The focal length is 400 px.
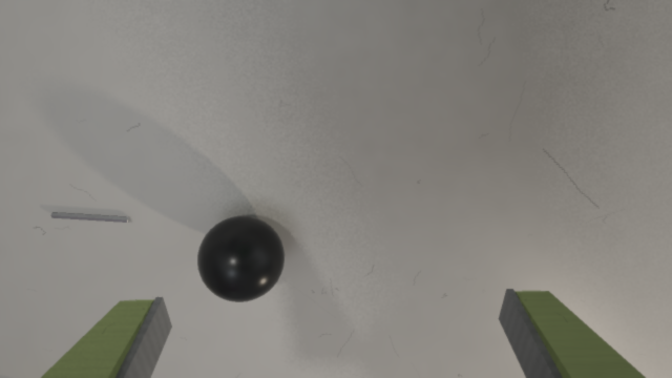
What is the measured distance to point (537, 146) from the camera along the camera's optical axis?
18.2 centimetres

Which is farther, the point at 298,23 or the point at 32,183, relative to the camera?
the point at 32,183

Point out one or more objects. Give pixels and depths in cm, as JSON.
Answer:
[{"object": "ball", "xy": [240, 258], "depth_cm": 16.9}]

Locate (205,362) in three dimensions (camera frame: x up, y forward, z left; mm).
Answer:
(-114, 262, 85)

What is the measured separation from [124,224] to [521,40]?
0.654 feet

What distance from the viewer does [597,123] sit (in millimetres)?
177

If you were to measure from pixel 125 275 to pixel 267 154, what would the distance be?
11.2cm

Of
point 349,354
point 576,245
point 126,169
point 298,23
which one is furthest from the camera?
point 349,354

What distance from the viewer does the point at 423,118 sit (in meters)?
0.174

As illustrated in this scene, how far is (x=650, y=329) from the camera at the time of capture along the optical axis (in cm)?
25.2

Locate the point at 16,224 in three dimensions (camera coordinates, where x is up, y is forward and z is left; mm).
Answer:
(-18, 201, 160)

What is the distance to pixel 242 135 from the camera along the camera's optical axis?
17.7 centimetres

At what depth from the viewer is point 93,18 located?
15.0 centimetres

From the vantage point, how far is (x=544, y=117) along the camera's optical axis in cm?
17.5

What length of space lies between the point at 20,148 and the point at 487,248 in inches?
9.03

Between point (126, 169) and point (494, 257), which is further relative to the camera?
point (494, 257)

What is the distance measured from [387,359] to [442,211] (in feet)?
0.395

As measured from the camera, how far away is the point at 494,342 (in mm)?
256
